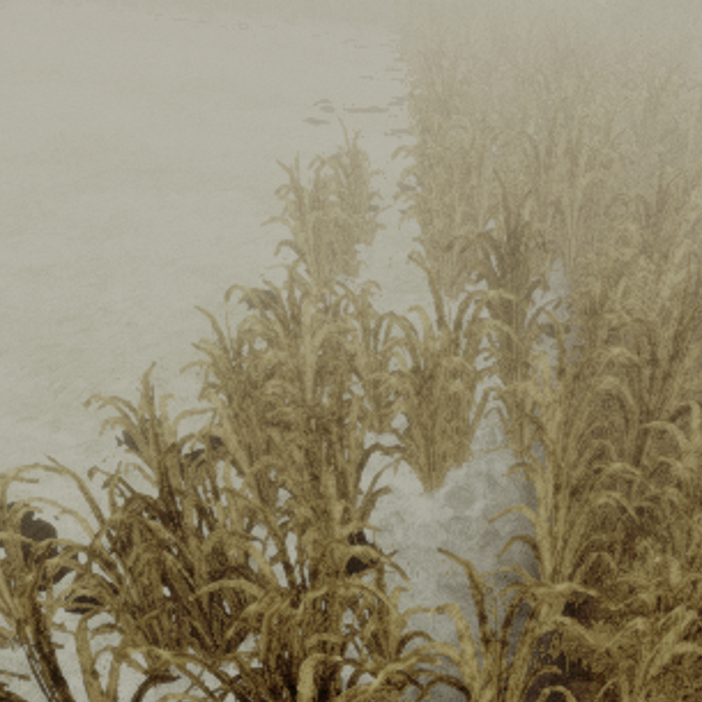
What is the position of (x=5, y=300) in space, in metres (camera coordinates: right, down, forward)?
(-4.06, -0.50, 9.99)

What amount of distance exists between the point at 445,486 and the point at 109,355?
445 cm

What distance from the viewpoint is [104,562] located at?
407cm

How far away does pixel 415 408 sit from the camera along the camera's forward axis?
5.48 metres

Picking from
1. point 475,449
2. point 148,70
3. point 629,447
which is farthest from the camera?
point 148,70

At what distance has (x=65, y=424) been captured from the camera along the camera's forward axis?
771cm

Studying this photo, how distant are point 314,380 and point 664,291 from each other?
11.2 ft

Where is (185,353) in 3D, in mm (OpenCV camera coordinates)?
(-1778, 100, 8819)

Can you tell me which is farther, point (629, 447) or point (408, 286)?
point (408, 286)

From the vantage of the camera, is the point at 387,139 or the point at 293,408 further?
the point at 387,139

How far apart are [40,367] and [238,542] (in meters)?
5.19

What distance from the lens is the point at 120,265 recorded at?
10828 millimetres

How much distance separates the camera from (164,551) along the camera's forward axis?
397 centimetres

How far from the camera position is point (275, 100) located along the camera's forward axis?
1817 cm

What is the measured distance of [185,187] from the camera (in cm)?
1338

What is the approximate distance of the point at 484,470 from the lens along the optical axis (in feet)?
20.5

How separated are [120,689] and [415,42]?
1815 cm

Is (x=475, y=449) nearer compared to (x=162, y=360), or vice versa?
(x=475, y=449)

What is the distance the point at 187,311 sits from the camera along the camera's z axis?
9685 mm

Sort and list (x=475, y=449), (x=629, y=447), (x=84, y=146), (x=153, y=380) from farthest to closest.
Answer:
(x=84, y=146), (x=153, y=380), (x=475, y=449), (x=629, y=447)

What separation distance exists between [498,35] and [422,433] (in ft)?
43.3

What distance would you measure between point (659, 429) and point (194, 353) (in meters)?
5.47

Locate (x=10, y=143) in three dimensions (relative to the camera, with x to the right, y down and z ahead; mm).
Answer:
(-5840, -3497, 15060)
